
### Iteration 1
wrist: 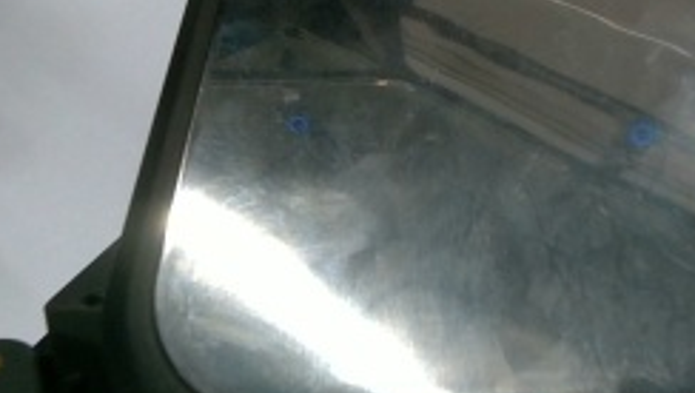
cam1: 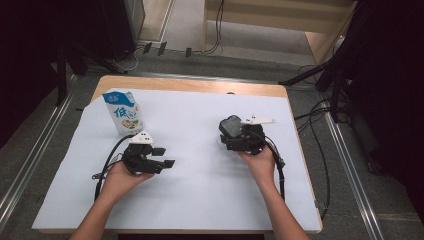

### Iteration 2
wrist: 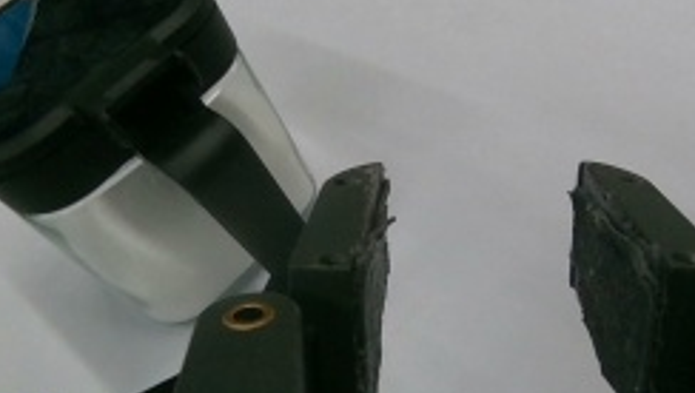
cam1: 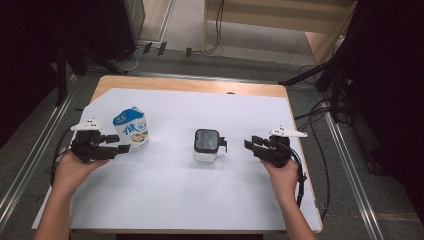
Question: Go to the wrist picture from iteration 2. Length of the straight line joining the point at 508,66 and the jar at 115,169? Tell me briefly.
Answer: 0.148m or so.

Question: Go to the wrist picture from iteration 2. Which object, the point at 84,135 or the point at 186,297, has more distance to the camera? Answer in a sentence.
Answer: The point at 186,297 sits farther back.

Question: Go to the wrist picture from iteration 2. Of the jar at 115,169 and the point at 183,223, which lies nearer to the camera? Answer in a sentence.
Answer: The jar at 115,169 is closer to the camera.

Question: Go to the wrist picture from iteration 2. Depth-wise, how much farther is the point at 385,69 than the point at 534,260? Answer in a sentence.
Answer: The point at 385,69 is farther by 0.076m.

